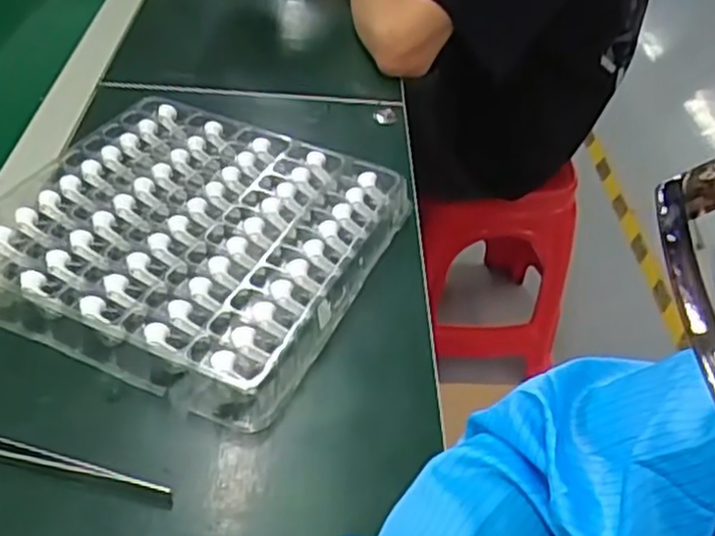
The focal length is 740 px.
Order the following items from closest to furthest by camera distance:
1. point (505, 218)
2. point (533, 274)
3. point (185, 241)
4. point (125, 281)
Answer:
point (125, 281) < point (185, 241) < point (505, 218) < point (533, 274)

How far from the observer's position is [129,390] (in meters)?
0.441

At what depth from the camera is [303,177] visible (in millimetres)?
580

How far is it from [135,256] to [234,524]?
194mm

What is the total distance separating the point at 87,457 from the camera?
0.395 m

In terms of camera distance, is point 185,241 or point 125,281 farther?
point 185,241

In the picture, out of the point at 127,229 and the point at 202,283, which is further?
the point at 127,229

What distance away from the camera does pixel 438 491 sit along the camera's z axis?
34.9cm

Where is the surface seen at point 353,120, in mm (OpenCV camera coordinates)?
(-4, -141, 702)

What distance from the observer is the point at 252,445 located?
0.420 m

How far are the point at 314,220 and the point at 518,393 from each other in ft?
0.800

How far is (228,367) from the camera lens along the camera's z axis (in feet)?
1.401

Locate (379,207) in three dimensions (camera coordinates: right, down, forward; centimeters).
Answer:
(1.7, -4.7, 57.6)

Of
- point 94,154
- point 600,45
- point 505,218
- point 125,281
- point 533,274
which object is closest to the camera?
point 125,281

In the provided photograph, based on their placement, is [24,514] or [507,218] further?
[507,218]

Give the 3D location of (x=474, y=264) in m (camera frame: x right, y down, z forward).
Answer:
(0.263, -0.008, 1.660)

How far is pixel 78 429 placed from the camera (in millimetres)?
410

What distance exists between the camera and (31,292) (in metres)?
0.461

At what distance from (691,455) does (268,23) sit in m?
0.739

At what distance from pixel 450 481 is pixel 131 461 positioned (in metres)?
0.175

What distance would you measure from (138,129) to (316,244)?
206 millimetres

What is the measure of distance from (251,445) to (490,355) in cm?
97.6

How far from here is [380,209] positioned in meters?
0.575
